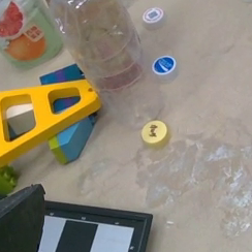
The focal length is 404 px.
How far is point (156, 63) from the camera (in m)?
0.48
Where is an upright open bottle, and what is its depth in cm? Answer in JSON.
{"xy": [95, 31], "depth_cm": 32.9}
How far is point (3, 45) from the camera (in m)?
0.51
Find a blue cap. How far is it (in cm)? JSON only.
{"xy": [164, 64], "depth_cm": 48.0}
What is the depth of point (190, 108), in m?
0.45
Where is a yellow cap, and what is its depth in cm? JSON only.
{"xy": [154, 133], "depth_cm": 43.5}
